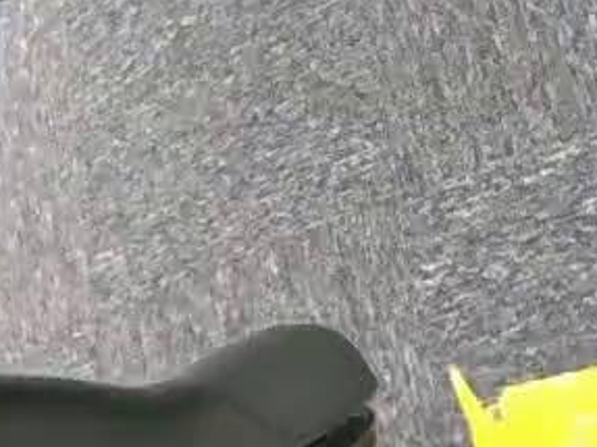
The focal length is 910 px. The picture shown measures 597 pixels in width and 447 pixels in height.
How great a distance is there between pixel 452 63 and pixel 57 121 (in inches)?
26.10

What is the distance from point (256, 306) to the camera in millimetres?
936

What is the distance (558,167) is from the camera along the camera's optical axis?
0.699 metres

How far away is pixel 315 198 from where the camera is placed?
89.3 cm

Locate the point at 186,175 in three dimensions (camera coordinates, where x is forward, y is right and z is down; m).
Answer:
(1.040, -0.125, -0.056)

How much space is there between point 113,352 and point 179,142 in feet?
0.853

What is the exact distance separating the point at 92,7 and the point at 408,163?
616mm

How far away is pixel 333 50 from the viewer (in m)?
0.893

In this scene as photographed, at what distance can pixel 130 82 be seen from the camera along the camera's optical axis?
45.06 inches

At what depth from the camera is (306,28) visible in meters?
0.923

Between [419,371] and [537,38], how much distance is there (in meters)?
0.298

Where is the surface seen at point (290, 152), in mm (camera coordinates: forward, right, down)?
(922, -7, -73)

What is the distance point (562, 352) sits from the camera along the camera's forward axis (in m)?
0.686

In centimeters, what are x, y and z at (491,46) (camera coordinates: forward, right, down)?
(75.3, 16.6, -15.1)

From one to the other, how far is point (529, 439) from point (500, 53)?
31.3cm

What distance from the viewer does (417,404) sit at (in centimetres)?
78.0

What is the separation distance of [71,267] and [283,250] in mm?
384

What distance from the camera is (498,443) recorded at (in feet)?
2.359
